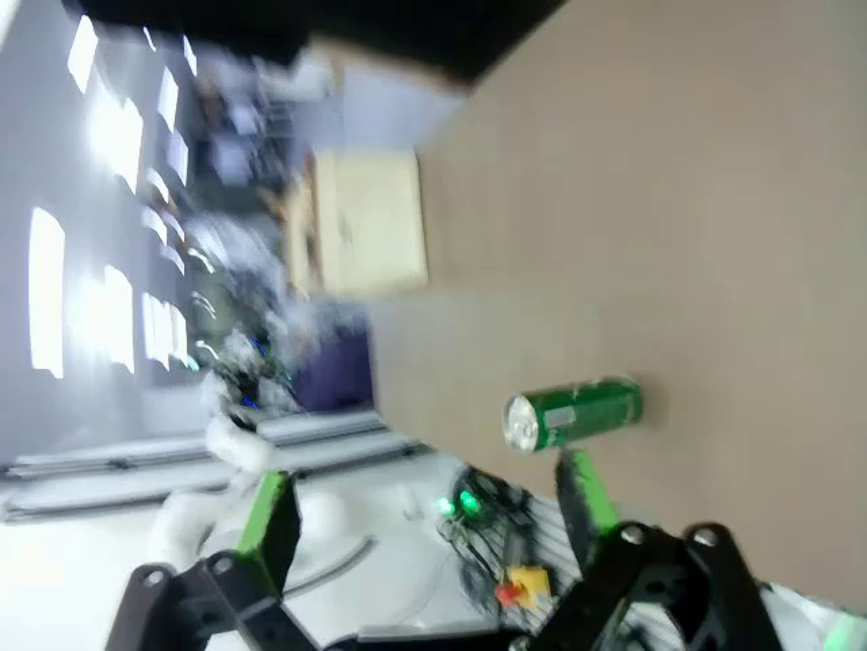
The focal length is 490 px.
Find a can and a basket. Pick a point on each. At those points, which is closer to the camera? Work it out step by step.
Can: pixel (571, 415), depth ~ 39.7 cm
Basket: pixel (366, 225), depth ~ 84.1 cm
Compare the depths: 39.7 < 84.1
Closer to the camera: can
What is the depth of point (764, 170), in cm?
29.9
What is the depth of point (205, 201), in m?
3.225
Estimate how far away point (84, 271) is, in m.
3.291
